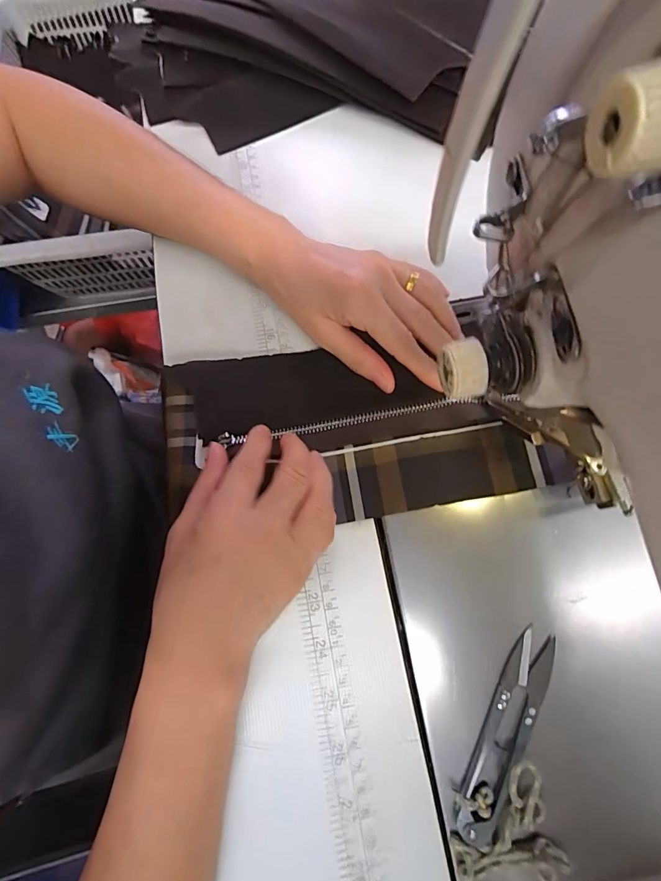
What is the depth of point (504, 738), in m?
0.21
